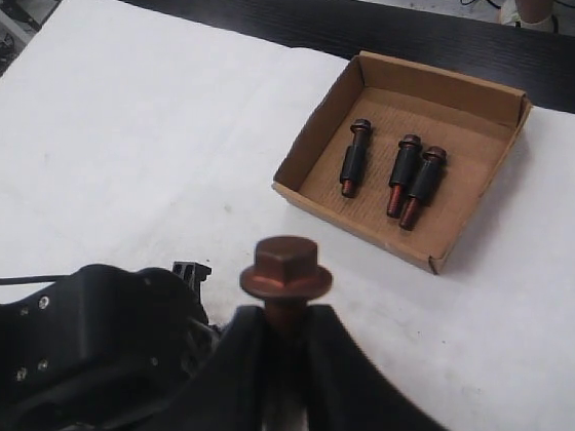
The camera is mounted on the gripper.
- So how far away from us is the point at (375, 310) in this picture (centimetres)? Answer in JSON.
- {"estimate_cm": 39.9}
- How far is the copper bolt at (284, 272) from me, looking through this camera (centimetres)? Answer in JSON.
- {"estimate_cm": 10.4}
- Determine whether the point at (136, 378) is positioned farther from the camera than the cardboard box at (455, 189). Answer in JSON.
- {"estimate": false}
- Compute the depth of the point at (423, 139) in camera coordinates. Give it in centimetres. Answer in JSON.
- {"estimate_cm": 44.3}
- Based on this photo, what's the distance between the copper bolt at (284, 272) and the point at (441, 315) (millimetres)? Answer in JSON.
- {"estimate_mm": 307}
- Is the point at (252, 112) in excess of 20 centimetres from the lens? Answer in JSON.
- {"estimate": true}
